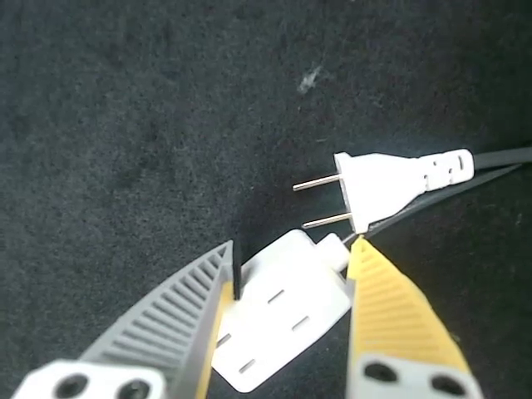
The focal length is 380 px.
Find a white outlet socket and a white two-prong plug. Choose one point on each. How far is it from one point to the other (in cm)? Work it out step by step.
White outlet socket: at (283, 308), depth ≈ 11.7 cm
White two-prong plug: at (378, 184), depth ≈ 11.1 cm
Offset across the image ≈ 4.7 cm
Depth offset = 11.7 − 11.1 = 0.6 cm
Total distance = √(offset across the image² + depth offset²) = √(4.7² + 0.6²) = 4.7 cm
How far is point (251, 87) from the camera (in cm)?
11.7
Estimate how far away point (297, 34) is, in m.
0.113
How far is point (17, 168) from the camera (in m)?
0.128
